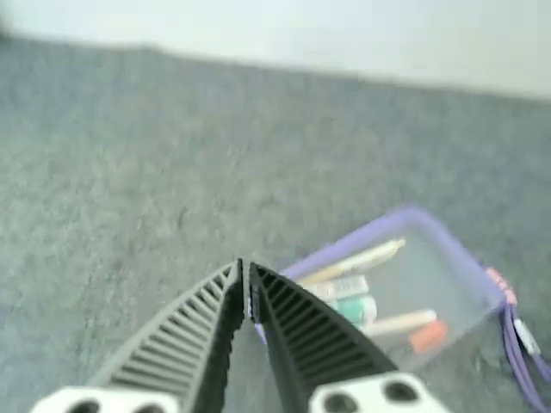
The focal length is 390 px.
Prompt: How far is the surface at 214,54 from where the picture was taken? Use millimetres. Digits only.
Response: 514

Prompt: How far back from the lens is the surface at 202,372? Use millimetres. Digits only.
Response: 82

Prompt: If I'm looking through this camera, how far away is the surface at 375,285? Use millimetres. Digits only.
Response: 370

